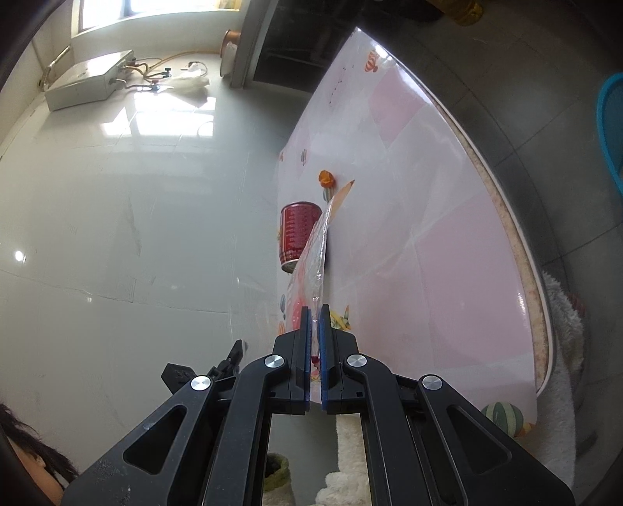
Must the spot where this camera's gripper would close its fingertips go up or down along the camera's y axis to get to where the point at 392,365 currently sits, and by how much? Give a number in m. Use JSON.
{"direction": "down", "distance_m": 0.052}

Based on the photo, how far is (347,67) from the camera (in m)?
0.311

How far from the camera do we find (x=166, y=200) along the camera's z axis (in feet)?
2.141

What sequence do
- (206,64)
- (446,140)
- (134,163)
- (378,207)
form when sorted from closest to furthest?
(446,140), (378,207), (134,163), (206,64)

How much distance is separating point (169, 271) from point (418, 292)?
0.656m

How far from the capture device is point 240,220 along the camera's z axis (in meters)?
0.726

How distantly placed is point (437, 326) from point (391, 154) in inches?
6.16

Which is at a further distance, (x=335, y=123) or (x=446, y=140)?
(x=335, y=123)

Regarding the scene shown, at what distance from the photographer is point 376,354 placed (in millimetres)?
195

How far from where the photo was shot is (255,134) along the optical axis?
2.886 feet

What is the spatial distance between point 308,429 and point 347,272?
57.0 cm

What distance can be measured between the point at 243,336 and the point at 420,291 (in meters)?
0.562

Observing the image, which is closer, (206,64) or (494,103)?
(494,103)

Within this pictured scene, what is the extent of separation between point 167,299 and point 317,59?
1.589 meters

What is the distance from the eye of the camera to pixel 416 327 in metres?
0.155

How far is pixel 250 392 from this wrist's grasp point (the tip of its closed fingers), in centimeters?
7.2

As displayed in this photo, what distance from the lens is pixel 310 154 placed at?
46.2 centimetres

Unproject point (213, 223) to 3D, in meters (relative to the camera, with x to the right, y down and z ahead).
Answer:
(-0.327, -0.103, 0.690)

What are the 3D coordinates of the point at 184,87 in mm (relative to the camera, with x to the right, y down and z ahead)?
(-663, -837, 822)

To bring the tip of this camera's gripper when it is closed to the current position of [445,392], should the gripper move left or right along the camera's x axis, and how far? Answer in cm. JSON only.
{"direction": "right", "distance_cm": 3.8}

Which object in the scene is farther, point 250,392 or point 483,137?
point 483,137

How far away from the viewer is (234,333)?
1.970ft

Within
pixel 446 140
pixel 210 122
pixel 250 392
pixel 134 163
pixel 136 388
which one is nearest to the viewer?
pixel 250 392

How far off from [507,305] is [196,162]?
919 mm

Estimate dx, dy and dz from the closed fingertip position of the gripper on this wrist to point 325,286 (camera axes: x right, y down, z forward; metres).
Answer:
(0.009, 0.005, 0.196)

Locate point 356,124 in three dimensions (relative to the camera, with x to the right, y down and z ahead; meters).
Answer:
(0.050, -0.172, 0.275)

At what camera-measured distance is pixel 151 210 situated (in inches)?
24.44
